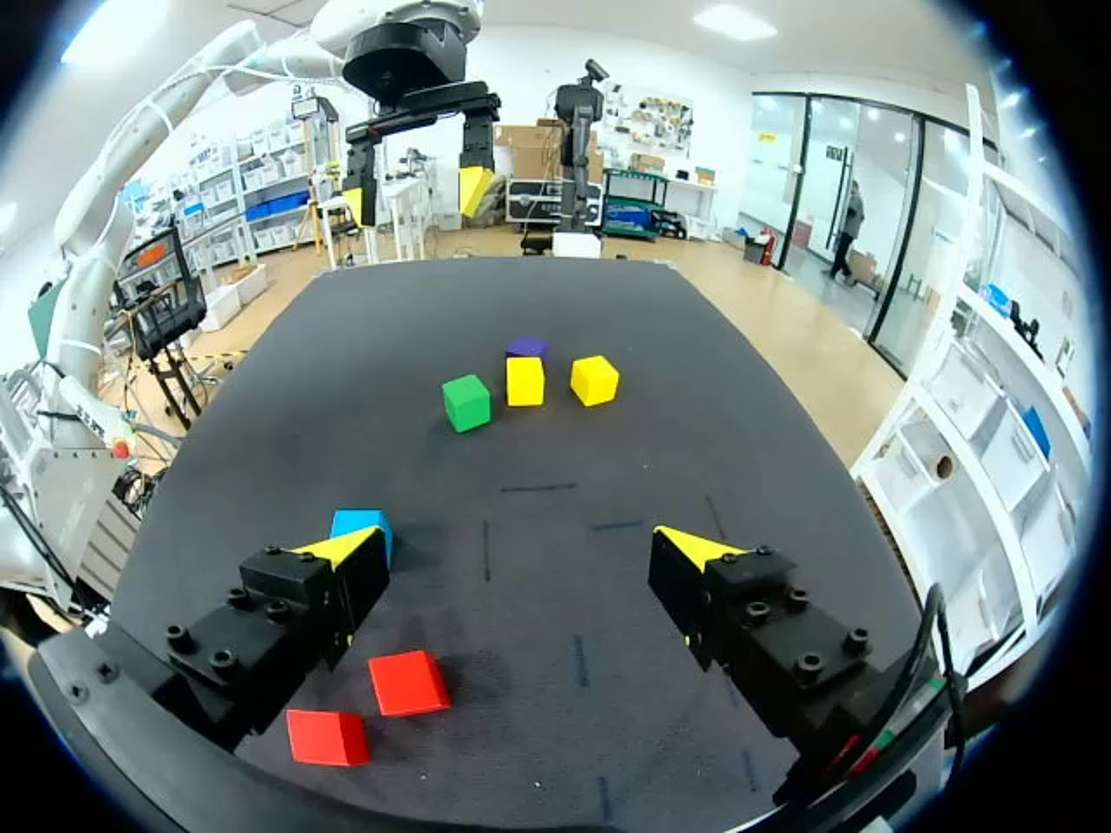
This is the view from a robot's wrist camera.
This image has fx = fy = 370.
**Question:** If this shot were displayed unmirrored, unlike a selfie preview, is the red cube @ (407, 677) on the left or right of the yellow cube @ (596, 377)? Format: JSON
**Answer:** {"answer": "left"}

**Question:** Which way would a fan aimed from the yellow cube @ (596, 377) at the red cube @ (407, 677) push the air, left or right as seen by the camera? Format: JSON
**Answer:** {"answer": "left"}

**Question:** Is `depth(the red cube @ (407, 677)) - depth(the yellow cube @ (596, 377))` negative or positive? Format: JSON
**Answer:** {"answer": "negative"}

